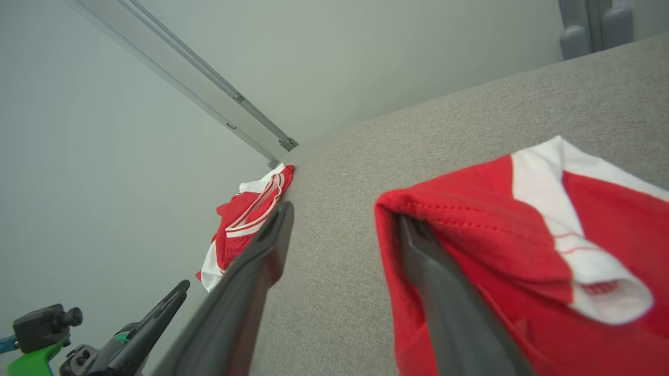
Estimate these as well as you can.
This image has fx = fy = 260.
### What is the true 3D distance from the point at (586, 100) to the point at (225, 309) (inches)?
11.4in

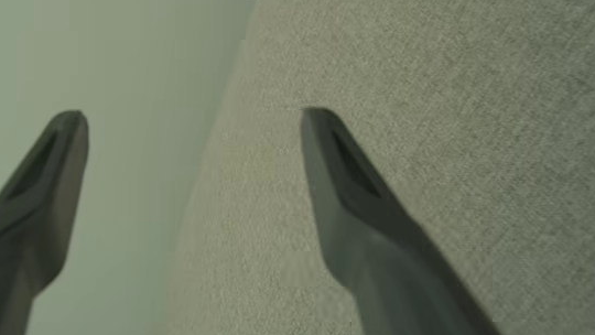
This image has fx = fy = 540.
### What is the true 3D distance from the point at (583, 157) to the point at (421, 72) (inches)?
2.8in

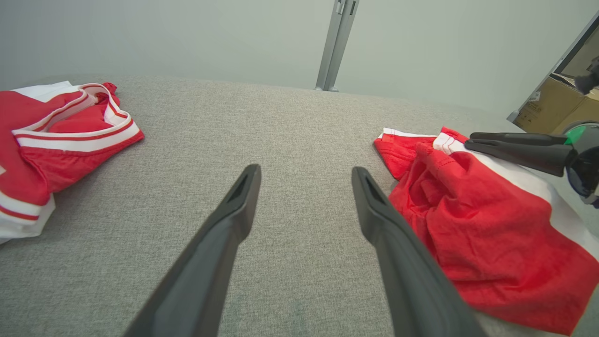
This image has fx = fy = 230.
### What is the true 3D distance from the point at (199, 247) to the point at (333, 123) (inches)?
11.2in

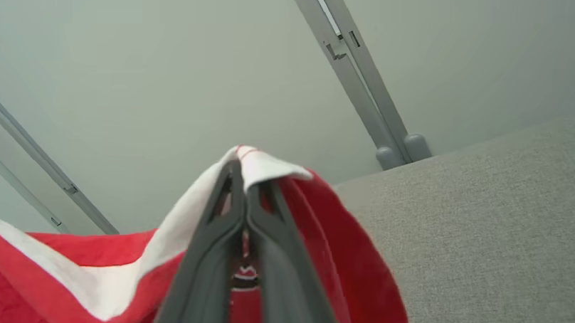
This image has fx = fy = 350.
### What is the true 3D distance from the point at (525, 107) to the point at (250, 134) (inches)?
20.1in

